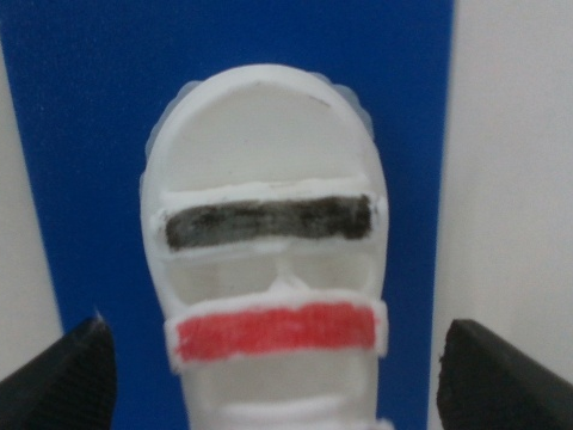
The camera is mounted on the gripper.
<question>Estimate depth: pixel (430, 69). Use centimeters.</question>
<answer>13.7 cm.</answer>
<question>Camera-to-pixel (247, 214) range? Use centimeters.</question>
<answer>11.1 cm.</answer>
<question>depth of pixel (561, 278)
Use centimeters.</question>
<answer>16.1 cm.</answer>
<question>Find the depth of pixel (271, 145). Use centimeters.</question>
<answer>11.4 cm.</answer>
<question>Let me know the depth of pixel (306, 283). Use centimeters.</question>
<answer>11.6 cm.</answer>
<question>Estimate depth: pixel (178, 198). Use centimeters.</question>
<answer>11.1 cm.</answer>
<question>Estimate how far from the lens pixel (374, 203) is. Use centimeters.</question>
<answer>11.7 cm.</answer>
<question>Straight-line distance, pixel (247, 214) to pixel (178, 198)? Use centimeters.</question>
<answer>1.5 cm.</answer>
